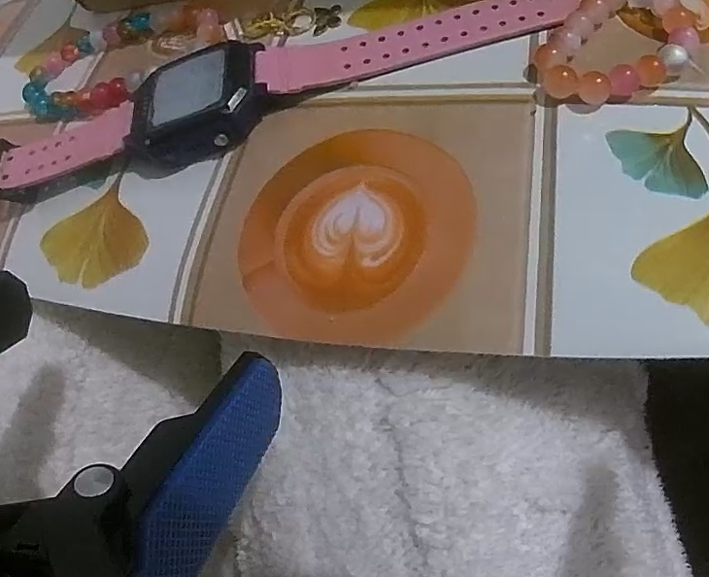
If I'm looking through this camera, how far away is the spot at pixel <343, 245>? 16 cm
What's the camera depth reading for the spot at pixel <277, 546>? 14 cm
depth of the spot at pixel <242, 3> 22 cm
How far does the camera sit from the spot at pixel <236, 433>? 10 cm
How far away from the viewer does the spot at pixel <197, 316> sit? 16 cm
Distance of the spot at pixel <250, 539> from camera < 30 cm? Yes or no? yes
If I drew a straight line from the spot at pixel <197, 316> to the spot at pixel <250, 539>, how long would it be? 6 cm
